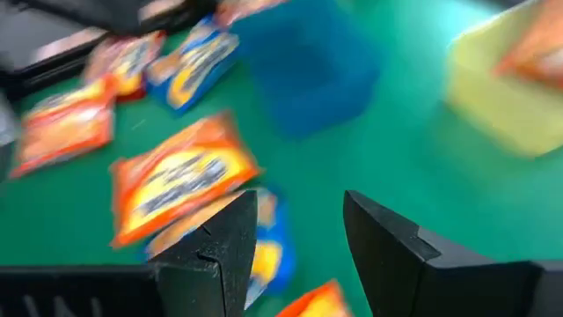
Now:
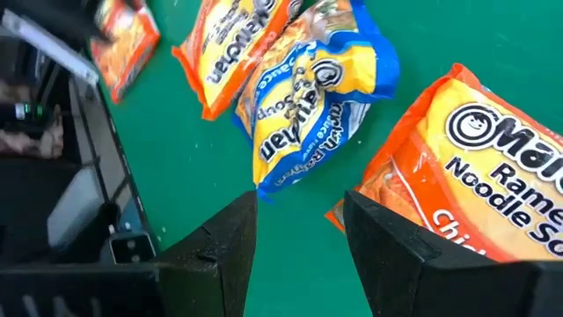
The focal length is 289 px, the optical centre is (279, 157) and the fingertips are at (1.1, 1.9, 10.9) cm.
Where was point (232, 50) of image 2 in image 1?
[170, 195]
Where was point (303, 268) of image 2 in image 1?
out of view
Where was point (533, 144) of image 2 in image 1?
out of view
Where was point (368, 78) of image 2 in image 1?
[270, 271]
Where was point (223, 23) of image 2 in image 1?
[174, 170]
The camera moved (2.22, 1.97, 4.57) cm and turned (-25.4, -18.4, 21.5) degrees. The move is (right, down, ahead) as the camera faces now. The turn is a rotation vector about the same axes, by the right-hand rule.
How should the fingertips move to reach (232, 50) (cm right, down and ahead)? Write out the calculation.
Same point in image 1: (170, 195)
Lens distortion: small
Without the rotation = (170, 195) rotated by (25.4, 18.4, -21.5) degrees = (262, 87)
Disparity in y = 87 − 50 = 37 px
Pixels from centre = 87 − 157 = -70 px
Depth = (focal length × move down − pixels from centre × move ahead) / disparity = (289 × 1.97 − (-70) × 4.57) / 37 = (569.33 − (-319.9)) / 37 = 889.23 / 37 = 24.0 cm
Right of the camera = (x − centre x) × depth / focal length = (232 − 279) × 24.0 / 289 = -3.9 cm
Down from the camera = (y − centre y) × depth / focal length = (50 − 157) × 24.0 / 289 = -8.9 cm
From the fingertips = (right, down, depth) − fingertips = (-3.9, -8.9, 24.0) − (1.1, 1.9, 10.9) = (-5.0, -10.8, 13.1) cm
Between the fingers? no
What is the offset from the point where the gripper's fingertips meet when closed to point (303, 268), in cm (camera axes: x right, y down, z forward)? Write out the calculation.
Same point in image 1: out of view, so can't triangulate
Estimated depth ≈ 22.5 cm
Right of the camera = (x − centre x) × depth / focal length = (303 − 279) × 22.5 / 289 = 1.9 cm
Down from the camera = (y − centre y) × depth / focal length = (268 − 157) × 22.5 / 289 = 8.6 cm
From the fingertips = (right, down, depth) − fingertips = (1.9, 8.6, 22.5) − (1.1, 1.9, 10.9) = (0.8, 6.7, 11.6) cm
Between the fingers? no
